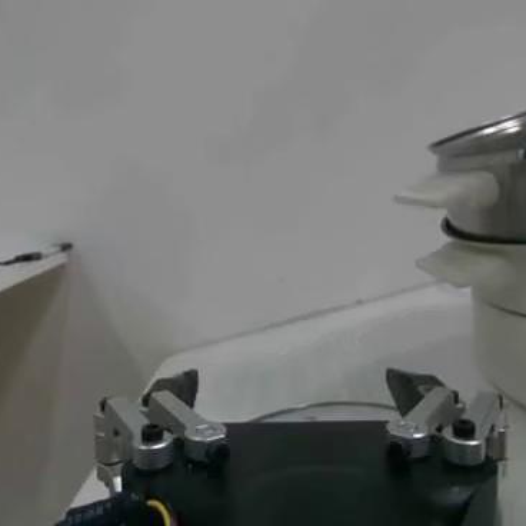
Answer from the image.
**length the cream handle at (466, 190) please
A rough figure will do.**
Roughly 0.07 m.

